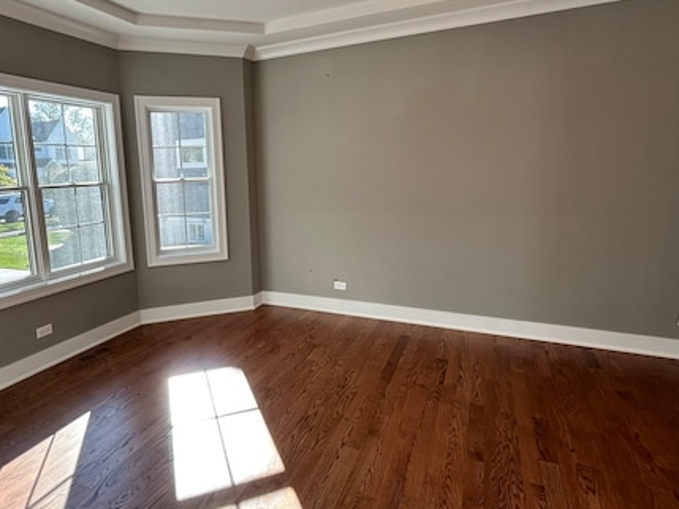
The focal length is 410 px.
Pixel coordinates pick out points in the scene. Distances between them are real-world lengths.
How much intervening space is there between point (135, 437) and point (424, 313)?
2.67 meters

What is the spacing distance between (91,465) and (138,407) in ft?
1.76

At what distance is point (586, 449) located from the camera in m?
2.40

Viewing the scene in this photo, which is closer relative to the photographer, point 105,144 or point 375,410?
point 375,410

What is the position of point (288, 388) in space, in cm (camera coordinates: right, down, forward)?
(-38, 91, 286)

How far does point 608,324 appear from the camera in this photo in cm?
359

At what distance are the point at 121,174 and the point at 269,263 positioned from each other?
1.78 m

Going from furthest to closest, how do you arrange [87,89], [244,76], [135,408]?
[244,76] > [87,89] > [135,408]

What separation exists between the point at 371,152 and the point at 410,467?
8.72 ft

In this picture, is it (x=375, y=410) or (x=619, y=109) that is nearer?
(x=375, y=410)

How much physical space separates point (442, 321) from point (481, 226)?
0.94 m

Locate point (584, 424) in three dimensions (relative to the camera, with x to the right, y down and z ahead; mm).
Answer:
(1358, 957, 2628)

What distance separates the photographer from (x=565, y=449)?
239 cm

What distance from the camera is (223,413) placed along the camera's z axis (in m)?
2.52

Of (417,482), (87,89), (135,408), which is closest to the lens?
(417,482)

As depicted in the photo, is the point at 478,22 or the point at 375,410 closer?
the point at 375,410

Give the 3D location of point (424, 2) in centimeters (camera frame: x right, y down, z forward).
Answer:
(60, -188, 307)

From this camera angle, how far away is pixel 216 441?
2261mm

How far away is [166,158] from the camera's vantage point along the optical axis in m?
3.76

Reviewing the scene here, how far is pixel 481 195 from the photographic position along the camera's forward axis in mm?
3680

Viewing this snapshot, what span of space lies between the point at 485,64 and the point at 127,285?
367 cm

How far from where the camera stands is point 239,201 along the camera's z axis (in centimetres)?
410

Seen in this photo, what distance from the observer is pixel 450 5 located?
3.13 meters
